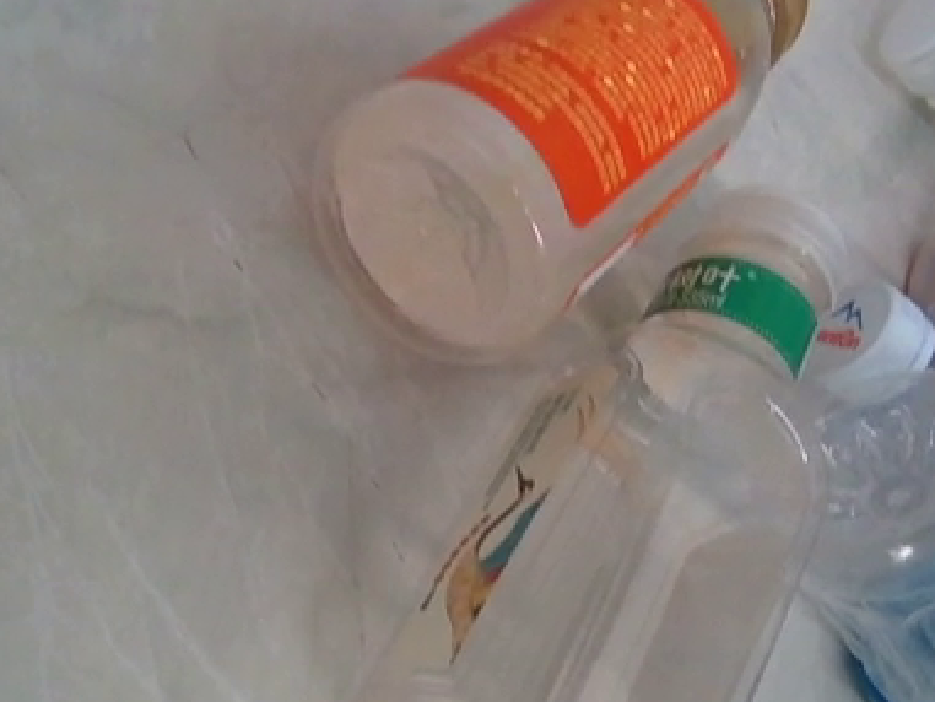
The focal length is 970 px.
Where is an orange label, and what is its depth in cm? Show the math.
Position in the image: (614, 62)
Endpoints: (525, 3), (661, 159)
Apparent size = sqrt((661 - 525)^2 + (159 - 3)^2) = 207 px
Physical size: about 4.3 cm
Depth = focal length * physical size / apparent size = 970 * 4.3 / 207 = 20.1 cm
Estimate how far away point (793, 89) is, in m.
0.32
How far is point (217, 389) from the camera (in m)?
0.20
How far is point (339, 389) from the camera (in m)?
0.21
